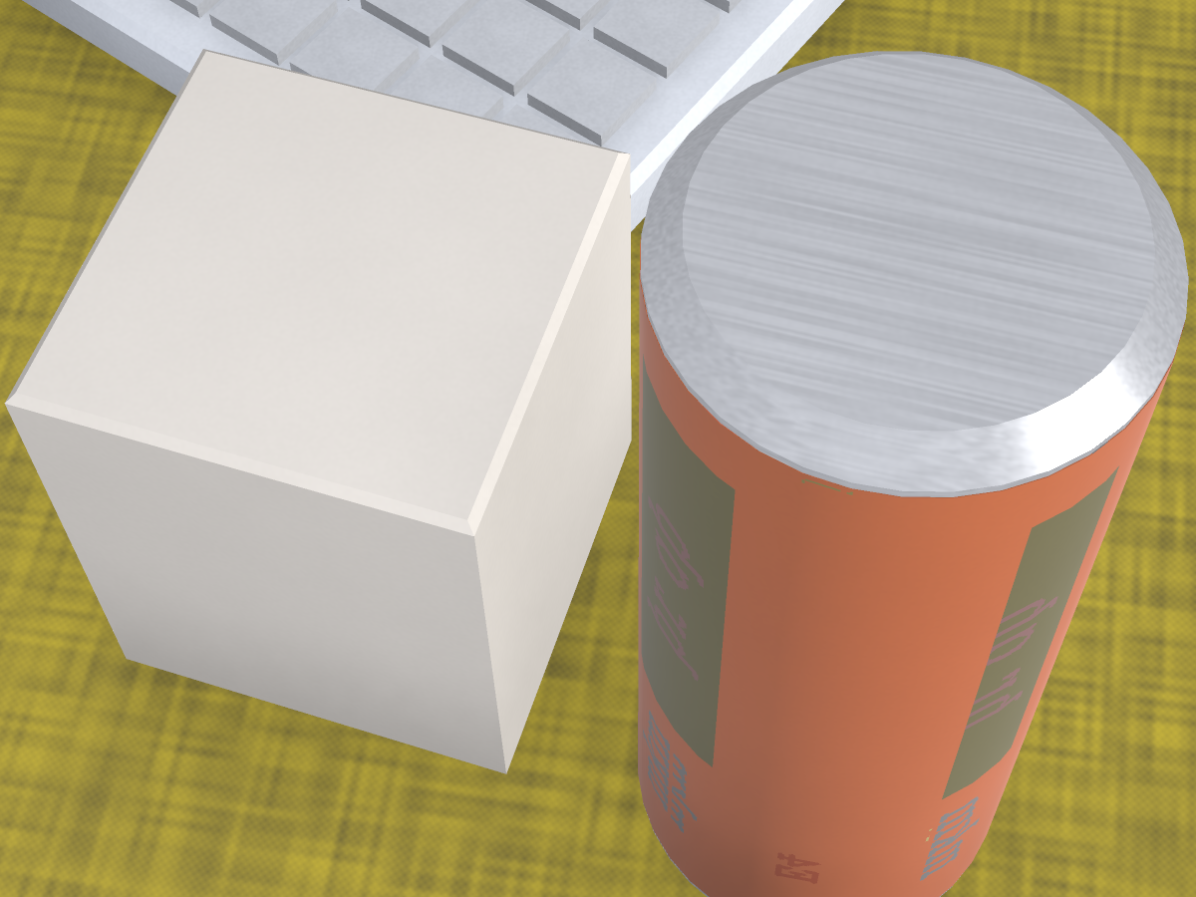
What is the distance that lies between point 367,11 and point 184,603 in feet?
0.423

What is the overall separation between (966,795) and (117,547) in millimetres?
119

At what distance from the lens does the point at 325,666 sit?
30.2cm

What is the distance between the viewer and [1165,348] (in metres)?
0.197

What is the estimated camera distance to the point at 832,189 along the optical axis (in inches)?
8.02

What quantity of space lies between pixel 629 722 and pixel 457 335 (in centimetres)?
8.1

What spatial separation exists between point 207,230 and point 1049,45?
0.183 meters

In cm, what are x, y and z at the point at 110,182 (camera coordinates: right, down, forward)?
(-8.7, -4.8, 37.6)

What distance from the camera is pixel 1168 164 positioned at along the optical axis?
1.229ft

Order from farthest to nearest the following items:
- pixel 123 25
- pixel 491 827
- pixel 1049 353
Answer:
pixel 123 25, pixel 491 827, pixel 1049 353

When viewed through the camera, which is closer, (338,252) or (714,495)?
(714,495)

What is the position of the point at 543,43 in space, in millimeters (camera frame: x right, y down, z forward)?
(-10, -71, 369)

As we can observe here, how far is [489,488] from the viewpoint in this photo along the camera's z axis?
0.836 feet

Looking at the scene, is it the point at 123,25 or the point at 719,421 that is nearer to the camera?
the point at 719,421

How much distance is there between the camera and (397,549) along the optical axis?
0.262m

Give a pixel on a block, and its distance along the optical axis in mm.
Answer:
(343, 402), 261 mm

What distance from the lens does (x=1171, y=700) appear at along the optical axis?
0.321m

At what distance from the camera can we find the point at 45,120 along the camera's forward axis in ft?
1.260
